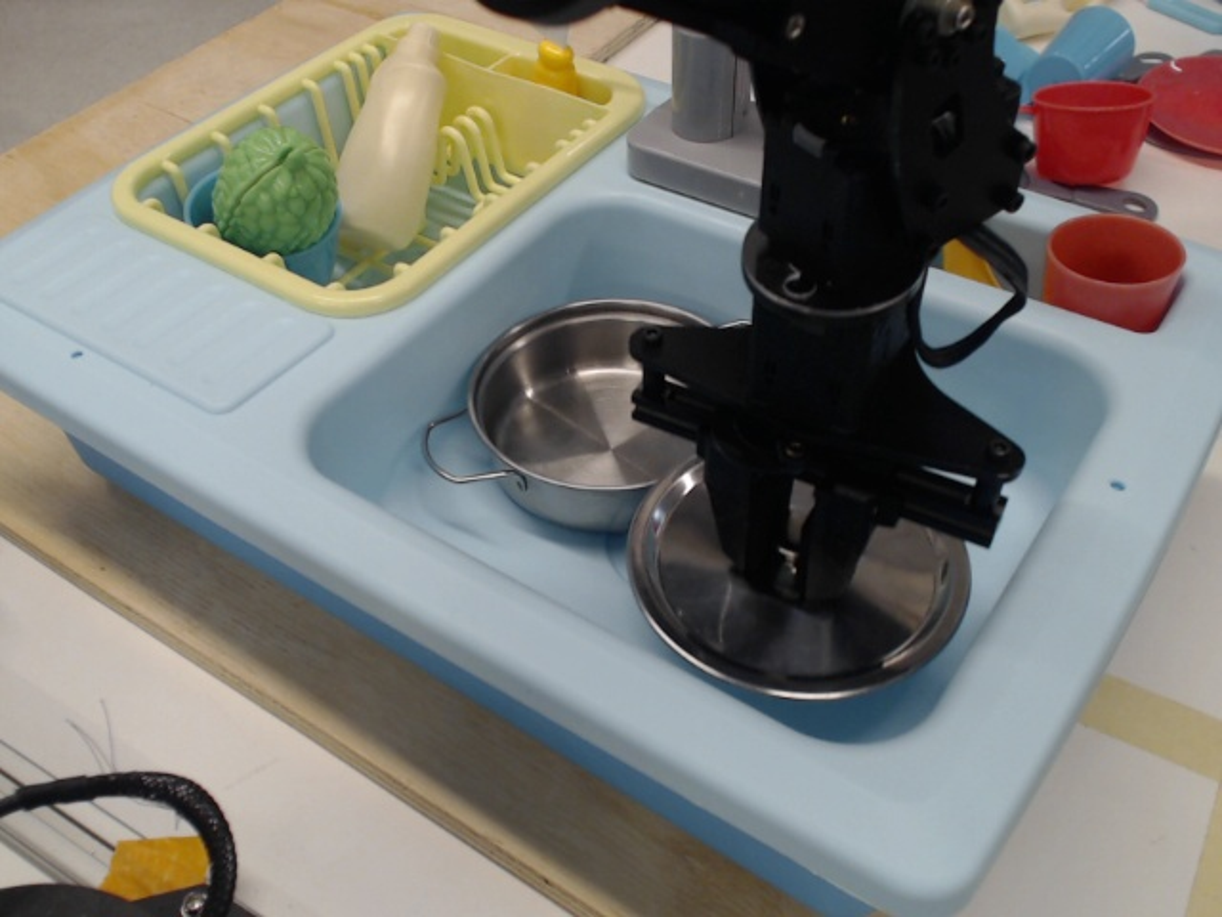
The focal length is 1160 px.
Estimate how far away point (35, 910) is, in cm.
26.9
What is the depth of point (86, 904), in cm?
26.9
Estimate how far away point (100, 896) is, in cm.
27.0
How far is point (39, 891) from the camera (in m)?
0.272
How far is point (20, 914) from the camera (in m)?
0.268
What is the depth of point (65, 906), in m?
0.269
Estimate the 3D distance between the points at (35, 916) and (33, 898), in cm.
0.4
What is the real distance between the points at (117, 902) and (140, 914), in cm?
0.7
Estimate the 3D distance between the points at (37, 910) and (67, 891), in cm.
0.7
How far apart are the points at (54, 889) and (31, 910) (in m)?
0.006
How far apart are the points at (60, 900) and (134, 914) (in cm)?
1.9
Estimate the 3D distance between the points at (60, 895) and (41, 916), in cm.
0.6
